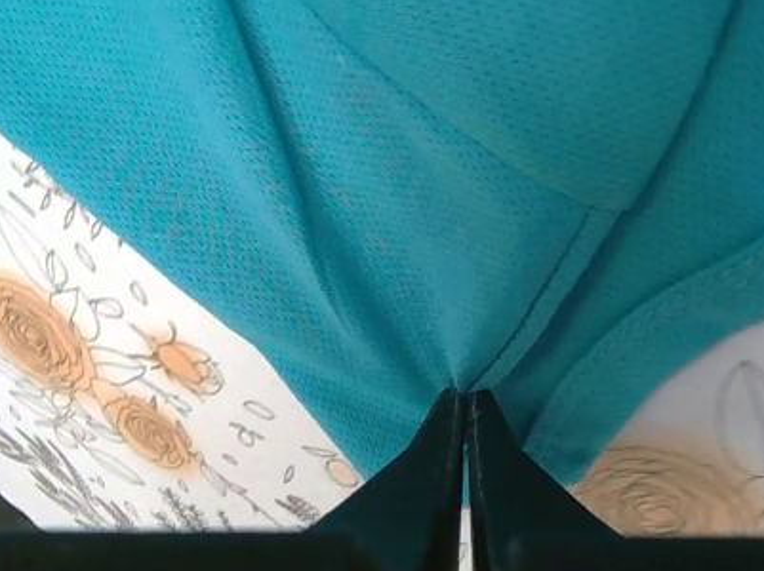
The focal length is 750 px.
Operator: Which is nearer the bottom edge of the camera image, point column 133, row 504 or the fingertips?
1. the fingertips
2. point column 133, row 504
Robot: 2.
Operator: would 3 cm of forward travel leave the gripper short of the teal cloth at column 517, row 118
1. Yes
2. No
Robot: 2.
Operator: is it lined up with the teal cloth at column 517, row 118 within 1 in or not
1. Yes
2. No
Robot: 2.
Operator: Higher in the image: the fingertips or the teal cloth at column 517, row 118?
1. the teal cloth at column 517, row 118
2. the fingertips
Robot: 1.
